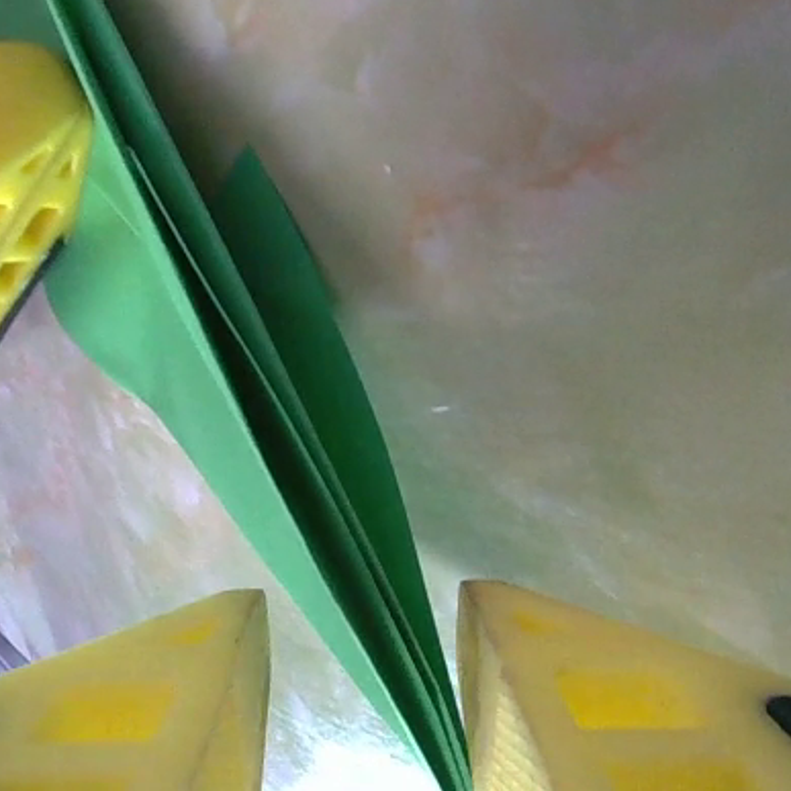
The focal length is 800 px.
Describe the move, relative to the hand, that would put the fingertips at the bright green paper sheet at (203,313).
You'd move 0.9 in to the left, 0.8 in up and 1.7 in forward.
